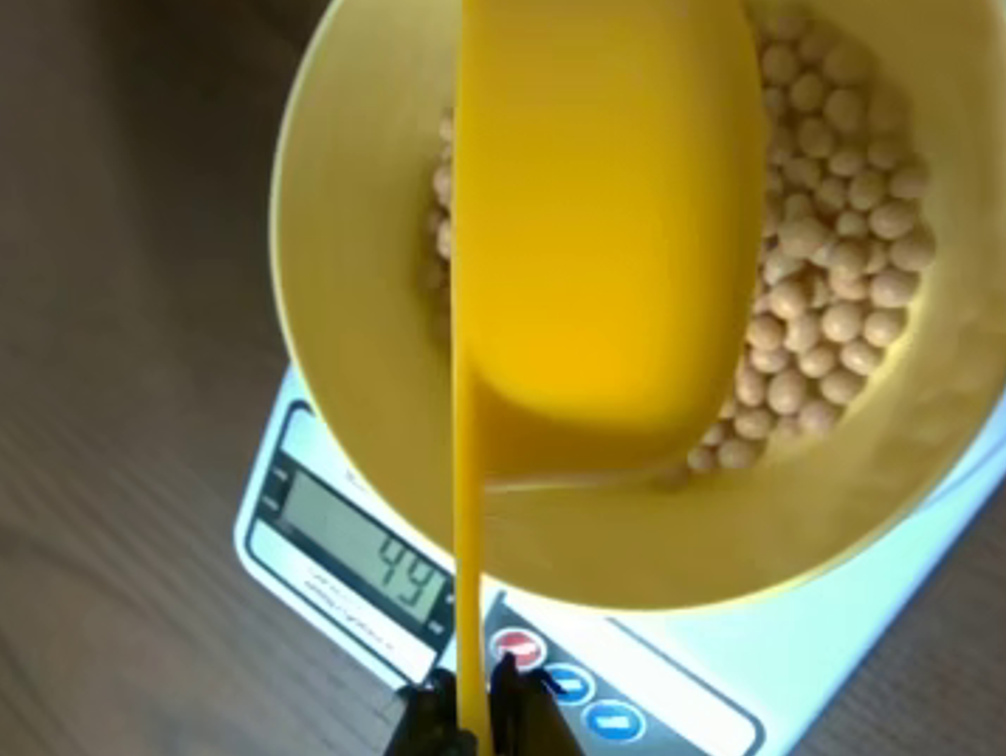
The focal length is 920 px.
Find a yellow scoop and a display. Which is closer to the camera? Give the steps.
Yellow scoop: pixel (610, 108), depth ≈ 8.7 cm
Display: pixel (364, 548), depth ≈ 24.6 cm
Comparison: 8.7 < 24.6
Closer to the camera: yellow scoop
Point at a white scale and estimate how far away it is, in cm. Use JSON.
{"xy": [697, 689], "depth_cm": 20.6}
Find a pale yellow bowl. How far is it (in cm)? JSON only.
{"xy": [626, 548], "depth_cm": 15.8}
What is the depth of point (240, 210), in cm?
26.8
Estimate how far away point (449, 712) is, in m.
0.09
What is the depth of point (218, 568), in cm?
29.4
